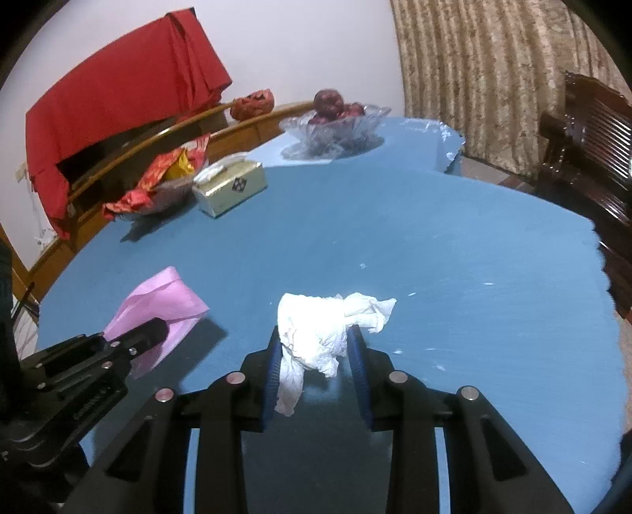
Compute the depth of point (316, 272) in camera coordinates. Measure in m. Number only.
0.243
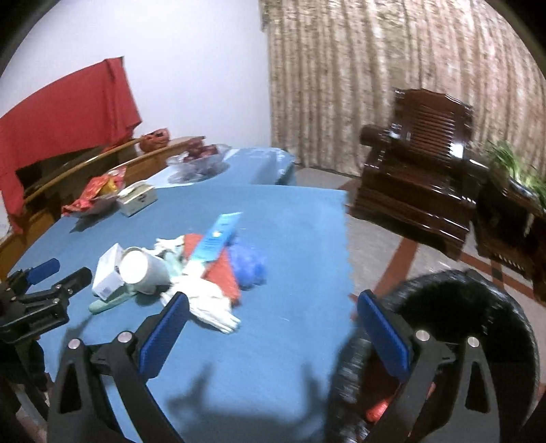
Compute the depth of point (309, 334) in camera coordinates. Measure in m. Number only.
0.225
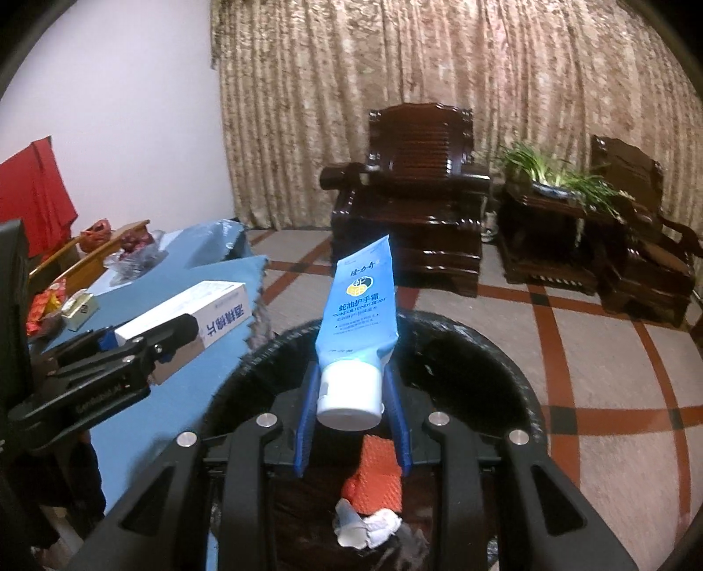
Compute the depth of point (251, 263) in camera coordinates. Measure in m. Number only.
0.587
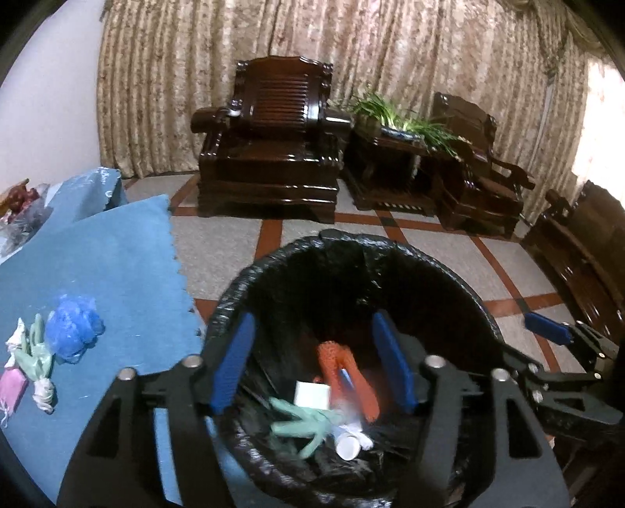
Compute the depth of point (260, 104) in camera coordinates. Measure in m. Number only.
1.442
